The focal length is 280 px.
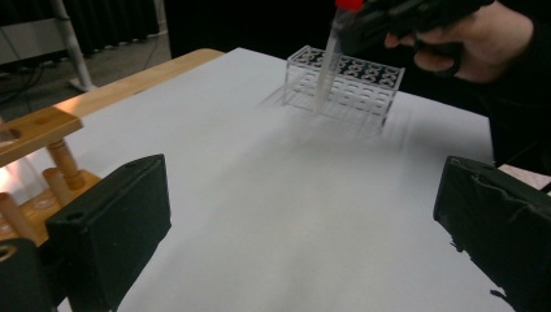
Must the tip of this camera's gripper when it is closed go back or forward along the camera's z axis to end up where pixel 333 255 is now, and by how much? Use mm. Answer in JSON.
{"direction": "forward", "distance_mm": 130}

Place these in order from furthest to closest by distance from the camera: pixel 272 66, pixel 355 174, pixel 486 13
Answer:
pixel 272 66 → pixel 355 174 → pixel 486 13

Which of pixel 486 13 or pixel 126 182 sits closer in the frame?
pixel 126 182

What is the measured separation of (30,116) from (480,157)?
493 millimetres

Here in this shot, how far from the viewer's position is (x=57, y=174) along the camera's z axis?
19.8cm

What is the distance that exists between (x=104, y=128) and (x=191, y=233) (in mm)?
209

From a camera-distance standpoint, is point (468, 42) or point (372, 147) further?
point (372, 147)

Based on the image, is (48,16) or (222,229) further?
(48,16)

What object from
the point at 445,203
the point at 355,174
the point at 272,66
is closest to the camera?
the point at 445,203

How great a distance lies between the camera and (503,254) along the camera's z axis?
0.221 ft

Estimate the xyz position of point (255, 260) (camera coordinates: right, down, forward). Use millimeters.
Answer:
(-17, 86, 233)

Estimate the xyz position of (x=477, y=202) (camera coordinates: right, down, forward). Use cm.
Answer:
(5.3, 1.2, 7.4)

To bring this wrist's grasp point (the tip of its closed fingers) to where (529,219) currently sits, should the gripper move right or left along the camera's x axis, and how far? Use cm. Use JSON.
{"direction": "right", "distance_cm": 4.6}

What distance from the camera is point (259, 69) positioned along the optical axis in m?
0.547

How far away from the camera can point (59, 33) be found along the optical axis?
56.36 inches

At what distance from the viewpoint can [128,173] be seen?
0.242ft

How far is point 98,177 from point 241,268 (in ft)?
0.543

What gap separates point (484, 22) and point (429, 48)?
0.179 feet

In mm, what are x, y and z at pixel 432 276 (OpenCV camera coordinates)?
(132, 101, 236)

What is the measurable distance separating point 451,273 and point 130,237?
0.264 m

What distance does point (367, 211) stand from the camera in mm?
286

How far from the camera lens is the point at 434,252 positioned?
0.254m

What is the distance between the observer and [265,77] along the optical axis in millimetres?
521

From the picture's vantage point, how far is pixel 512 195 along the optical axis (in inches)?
2.57

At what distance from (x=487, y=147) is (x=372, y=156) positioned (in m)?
0.185

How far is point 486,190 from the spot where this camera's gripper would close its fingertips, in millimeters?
61

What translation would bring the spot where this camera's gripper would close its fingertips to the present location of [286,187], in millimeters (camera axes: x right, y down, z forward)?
(2, 26, 189)
